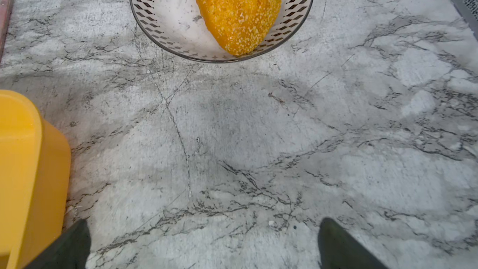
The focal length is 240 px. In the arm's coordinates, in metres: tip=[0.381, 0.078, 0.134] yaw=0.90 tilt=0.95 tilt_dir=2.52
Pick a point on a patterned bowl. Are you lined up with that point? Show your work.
Patterned bowl: at (165, 9)
Spot straight below the gripper: (214, 235)
Error right in the picture: about -0.061 m
Error up in the picture: about 0.235 m
Picture right, in the arm's axes = (cos(yaw), sin(yaw)) = (cos(0.90), sin(0.90)) = (0.622, 0.783)
Picture up, in the arm's axes = (-sin(yaw), cos(yaw)) = (-0.783, 0.622)
Move = error right * picture right + error up * picture up = -0.061 * (0.622, 0.783) + 0.235 * (-0.783, 0.622) = (-0.222, 0.098) m
Goal = tip + move = (0.381, 0.078) + (-0.222, 0.098) = (0.159, 0.176) m
Distance to move = sqrt((-0.222)^2 + 0.098^2) = 0.243 m
Lined up (within 0.02 m)? 0.243 >= 0.02, so no
